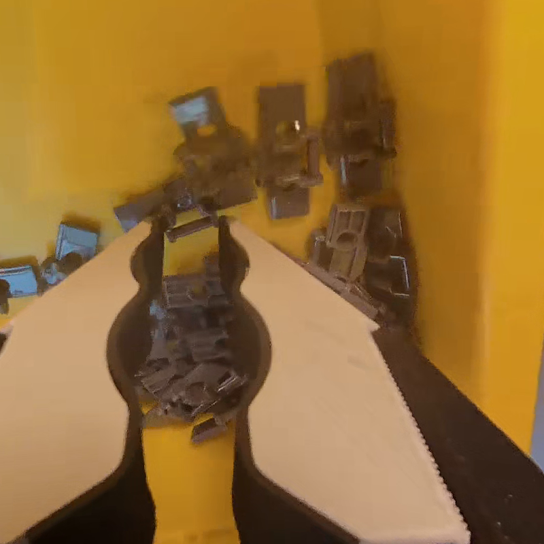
How much distance separates the camera from the spot at (531, 146)? [centimetres] No need to be exact.
Answer:
11
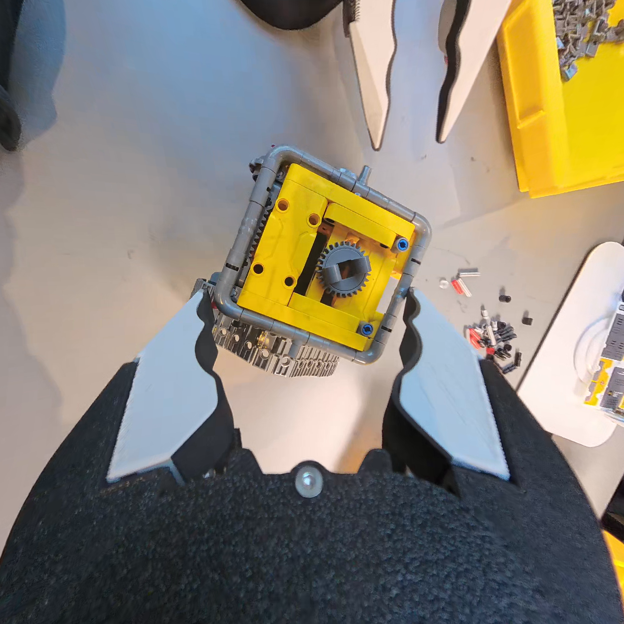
How much distance separates the camera from the grey gear located at (344, 270)? [centimetres] No need to be exact.
Answer:
14
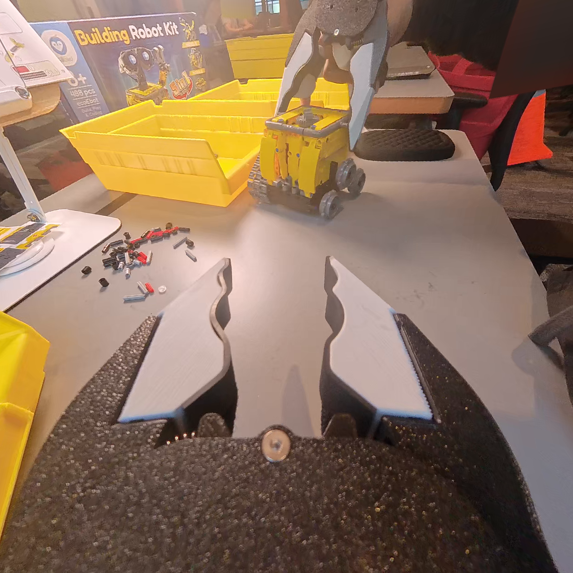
How much distance separates the camera from the blue kit box located at (129, 60)? [centimetres] No need to be exact.
Answer:
48
